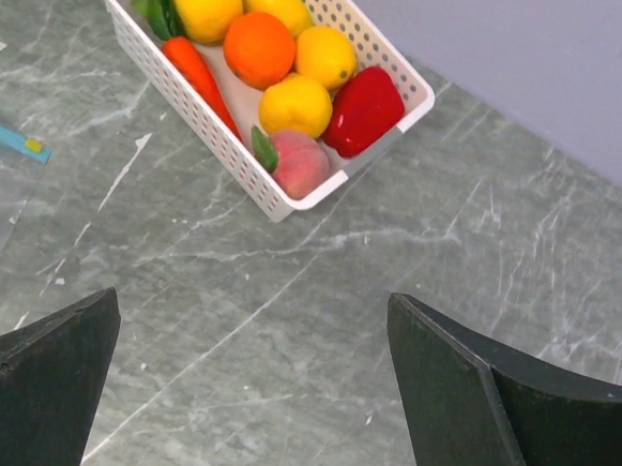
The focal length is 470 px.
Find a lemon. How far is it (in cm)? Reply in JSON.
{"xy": [327, 58], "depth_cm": 48.2}
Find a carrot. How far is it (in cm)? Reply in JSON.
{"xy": [178, 47], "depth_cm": 46.7}
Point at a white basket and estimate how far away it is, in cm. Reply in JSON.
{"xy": [336, 12], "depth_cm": 50.6}
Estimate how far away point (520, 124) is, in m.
0.605
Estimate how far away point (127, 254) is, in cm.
45.5
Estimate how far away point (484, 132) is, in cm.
58.8
